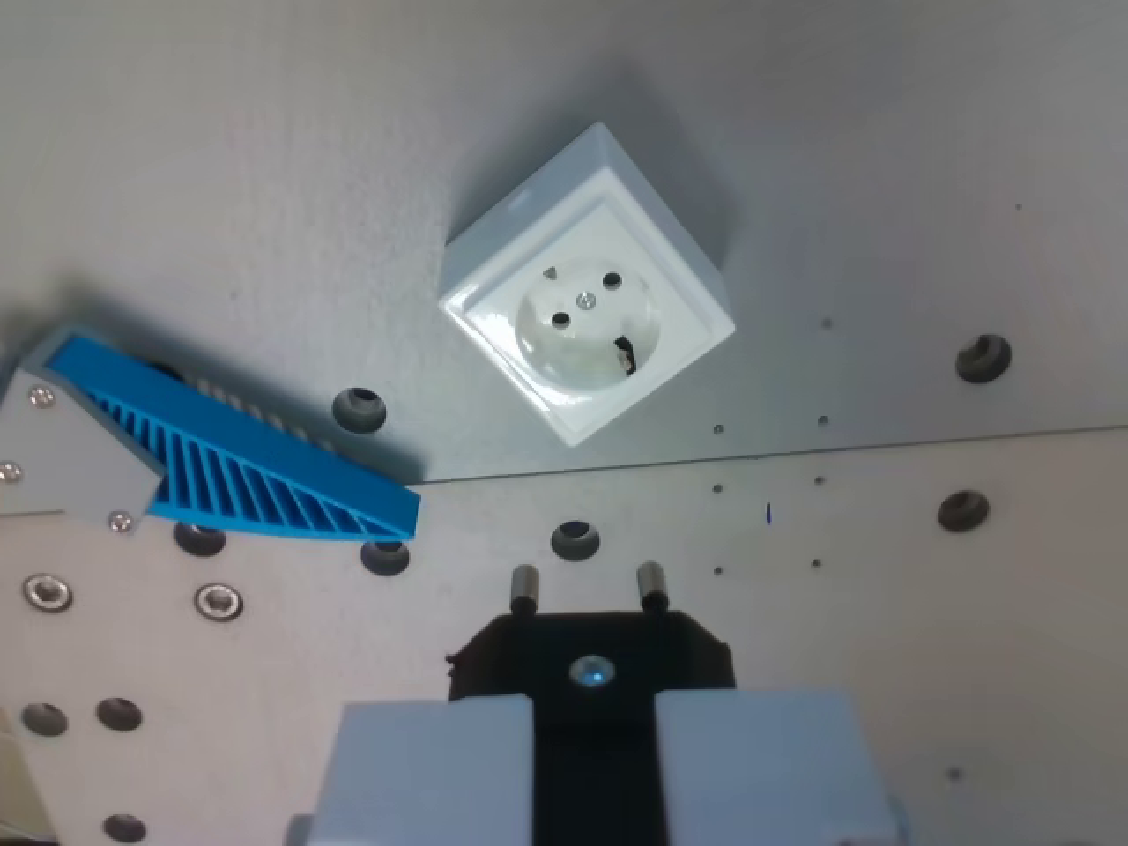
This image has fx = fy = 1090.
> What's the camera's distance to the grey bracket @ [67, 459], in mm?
327
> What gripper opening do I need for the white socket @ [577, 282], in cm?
6.5
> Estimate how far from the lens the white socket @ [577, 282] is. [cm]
30.6
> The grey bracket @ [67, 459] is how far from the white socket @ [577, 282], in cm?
16.0
